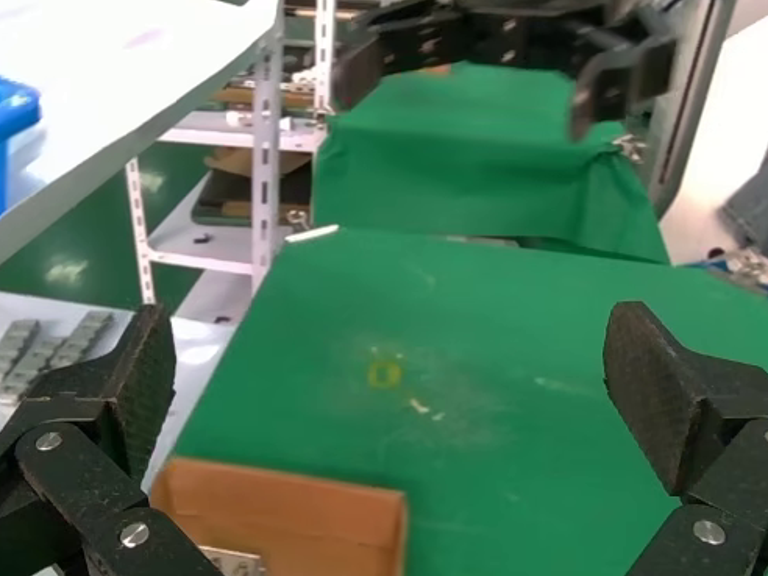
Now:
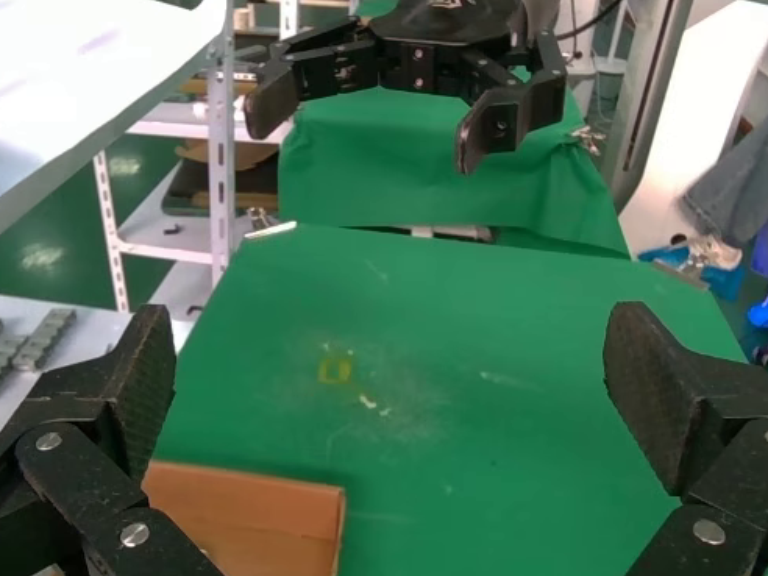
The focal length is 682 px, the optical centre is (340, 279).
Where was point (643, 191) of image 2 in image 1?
[680, 204]
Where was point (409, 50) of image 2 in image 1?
[499, 22]
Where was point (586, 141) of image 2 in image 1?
[627, 149]
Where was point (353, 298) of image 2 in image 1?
[399, 302]
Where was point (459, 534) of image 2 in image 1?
[523, 545]
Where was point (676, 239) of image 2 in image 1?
[713, 253]
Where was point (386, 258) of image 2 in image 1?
[432, 262]
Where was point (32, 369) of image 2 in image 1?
hidden
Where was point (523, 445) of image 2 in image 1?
[585, 453]
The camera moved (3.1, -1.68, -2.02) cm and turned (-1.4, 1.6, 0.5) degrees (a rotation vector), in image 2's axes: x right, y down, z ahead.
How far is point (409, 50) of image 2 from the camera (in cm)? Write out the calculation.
Match in image 1: (499, 22)
Lens distortion: small
Corrected for the turn = (499, 22) rotated by (1.4, -1.6, -0.5) degrees = (478, 3)
Disparity in x = 478 − 409 = 69 px
Pixels from centre = 478 − 340 = 138 px
Depth = (focal length × move right − pixels from centre × move ahead) ÷ disparity = (682 × 3.1 − 138 × (-2.02)) ÷ 69 = (2114.2 − (-278.76)) ÷ 69 = 2392.96 ÷ 69 = 34.7 cm
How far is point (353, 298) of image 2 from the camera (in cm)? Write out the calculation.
Match in image 1: (399, 302)
Lens distortion: small
Corrected for the turn = (399, 302) rotated by (1.4, -1.6, -0.5) degrees = (380, 285)
Disparity in x = 380 − 353 = 27 px
Pixels from centre = 380 − 340 = 40 px
Depth = (focal length × move right − pixels from centre × move ahead) ÷ disparity = (682 × 3.1 − 40 × (-2.02)) ÷ 27 = (2114.2 − (-80.8)) ÷ 27 = 2195 ÷ 27 = 81.3 cm
